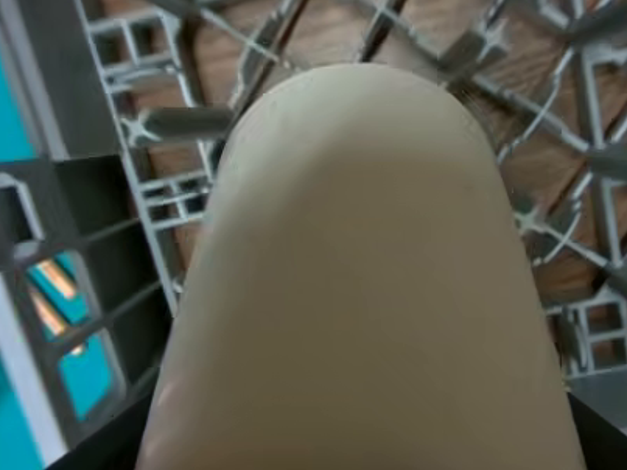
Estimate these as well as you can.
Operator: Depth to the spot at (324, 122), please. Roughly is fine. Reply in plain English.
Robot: I'd estimate 3 in.
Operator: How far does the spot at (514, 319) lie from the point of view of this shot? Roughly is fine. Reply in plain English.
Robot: Roughly 3 in.
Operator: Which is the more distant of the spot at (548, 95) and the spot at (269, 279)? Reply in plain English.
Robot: The spot at (548, 95) lies farther out.
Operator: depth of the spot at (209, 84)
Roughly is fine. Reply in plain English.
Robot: 9 in from the camera.
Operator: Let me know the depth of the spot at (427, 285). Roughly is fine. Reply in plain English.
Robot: The depth is 3 in.
